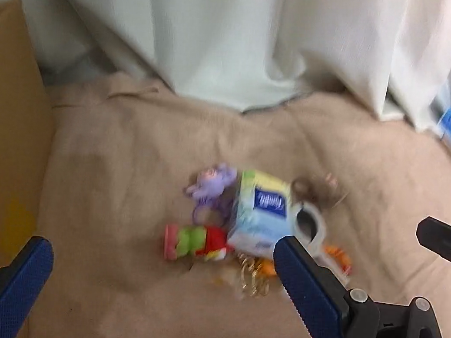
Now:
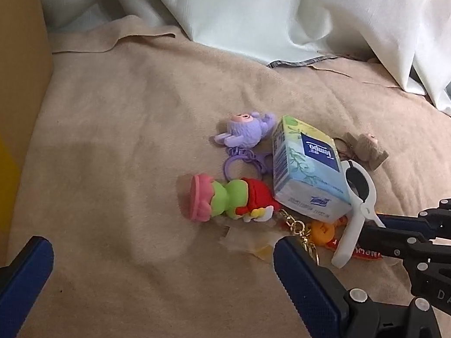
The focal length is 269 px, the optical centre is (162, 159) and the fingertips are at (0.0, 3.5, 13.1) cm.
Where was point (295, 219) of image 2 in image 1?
[246, 257]
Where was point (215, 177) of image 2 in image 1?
[185, 223]
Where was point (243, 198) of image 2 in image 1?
[201, 243]
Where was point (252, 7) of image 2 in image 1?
[229, 55]
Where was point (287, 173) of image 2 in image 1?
[235, 224]
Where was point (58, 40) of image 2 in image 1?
[57, 93]
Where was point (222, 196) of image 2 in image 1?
[186, 241]
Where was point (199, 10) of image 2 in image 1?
[179, 65]
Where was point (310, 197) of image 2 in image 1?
[254, 242]
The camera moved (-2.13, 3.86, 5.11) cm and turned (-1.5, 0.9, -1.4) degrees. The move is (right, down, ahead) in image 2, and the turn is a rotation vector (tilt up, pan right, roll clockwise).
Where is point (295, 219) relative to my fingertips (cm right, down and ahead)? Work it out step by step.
In image 1: (246, 257)
Lens distortion: too large to triangulate
Estimated depth: about 16.2 cm
Right of the camera: about 9.0 cm
Down from the camera: about 4.1 cm
Offset = (right, down, depth) - fingertips = (9.0, 4.1, 16.2) - (0.0, 3.5, 13.1) = (9.0, 0.6, 3.1) cm
Between the fingers? no
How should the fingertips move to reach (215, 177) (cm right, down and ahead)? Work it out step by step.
In image 1: (185, 223)
Lens distortion: small
Corrected for the turn = (185, 223) rotated by (1.5, -0.9, 1.4) degrees = (179, 216)
Parallax in y = 216 - 177 = 39 px
Pixels from centre = 216 - 159 = 57 px
Depth = (focal length * move down - pixels from centre * move ahead) / parallax = (269 * 3.86 - 57 * 5.11) / 39 = (1038.34 - 291.27) / 39 = 747.07 / 39 = 19.2 cm
Right of the camera = (x - centre x) * depth / focal length = (215 - 162) * 19.2 / 269 = 3.8 cm
Down from the camera = (y - centre y) * depth / focal length = (177 - 159) * 19.2 / 269 = 1.3 cm
Offset = (right, down, depth) - fingertips = (3.8, 1.3, 19.2) - (0.0, 3.5, 13.1) = (3.8, -2.2, 6.1) cm
Between the fingers? no
